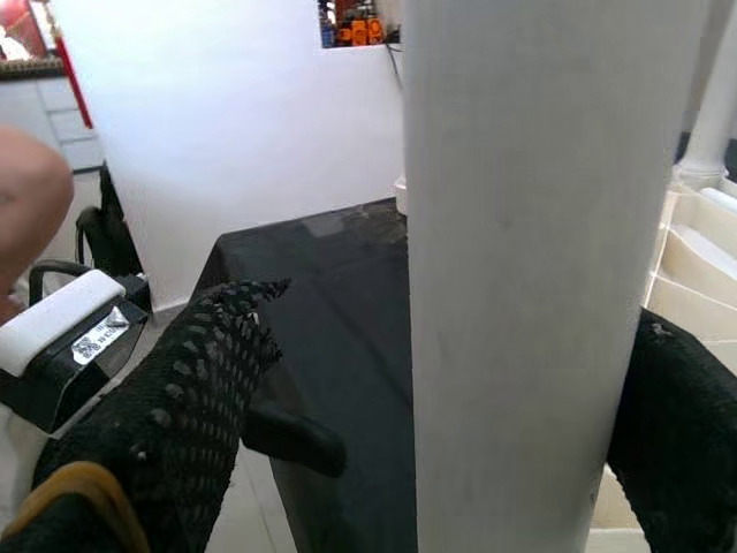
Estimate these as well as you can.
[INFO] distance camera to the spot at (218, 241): 517 millimeters
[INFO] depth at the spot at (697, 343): 70 millimeters
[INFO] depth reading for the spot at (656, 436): 67 millimeters
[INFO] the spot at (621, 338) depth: 62 millimeters
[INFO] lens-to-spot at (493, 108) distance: 50 millimeters
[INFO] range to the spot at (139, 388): 61 millimeters
